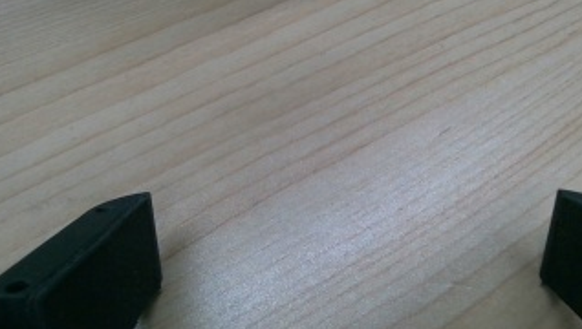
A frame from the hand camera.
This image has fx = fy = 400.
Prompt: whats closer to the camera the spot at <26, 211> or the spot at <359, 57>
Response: spot at <26, 211>

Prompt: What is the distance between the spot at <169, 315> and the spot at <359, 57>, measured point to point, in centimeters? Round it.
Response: 12

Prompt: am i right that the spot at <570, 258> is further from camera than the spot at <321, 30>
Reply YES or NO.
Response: NO

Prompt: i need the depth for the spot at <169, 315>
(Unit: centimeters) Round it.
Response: 12

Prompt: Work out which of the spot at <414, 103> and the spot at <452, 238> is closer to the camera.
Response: spot at <452, 238>

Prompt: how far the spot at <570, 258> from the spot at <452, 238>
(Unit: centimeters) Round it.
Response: 4

